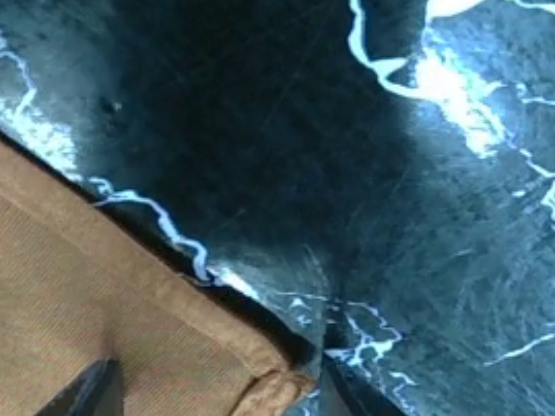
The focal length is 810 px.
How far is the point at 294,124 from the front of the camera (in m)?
0.13

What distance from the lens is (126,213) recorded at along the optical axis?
5.20 inches

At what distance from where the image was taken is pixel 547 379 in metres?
0.15

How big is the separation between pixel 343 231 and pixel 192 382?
4.2 cm

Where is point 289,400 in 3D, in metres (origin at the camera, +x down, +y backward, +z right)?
(0.037, -0.151, 0.002)

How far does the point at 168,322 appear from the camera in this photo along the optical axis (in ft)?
0.47

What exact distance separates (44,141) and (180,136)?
0.070ft

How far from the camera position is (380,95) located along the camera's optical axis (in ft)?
0.41

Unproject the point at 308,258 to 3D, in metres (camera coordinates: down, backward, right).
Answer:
(0.009, -0.137, 0.005)

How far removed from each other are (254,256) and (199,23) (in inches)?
1.57

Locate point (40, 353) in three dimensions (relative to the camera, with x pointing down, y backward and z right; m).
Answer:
(0.027, -0.145, -0.044)

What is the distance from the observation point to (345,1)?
11.7cm

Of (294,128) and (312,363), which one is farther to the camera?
(312,363)

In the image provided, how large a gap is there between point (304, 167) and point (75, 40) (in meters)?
0.04

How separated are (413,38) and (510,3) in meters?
0.01

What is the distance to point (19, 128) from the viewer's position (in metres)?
0.12

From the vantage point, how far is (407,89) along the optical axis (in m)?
0.12

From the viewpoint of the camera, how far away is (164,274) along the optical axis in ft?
0.45

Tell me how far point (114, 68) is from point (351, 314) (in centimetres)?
5.9

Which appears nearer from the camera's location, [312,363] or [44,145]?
[44,145]
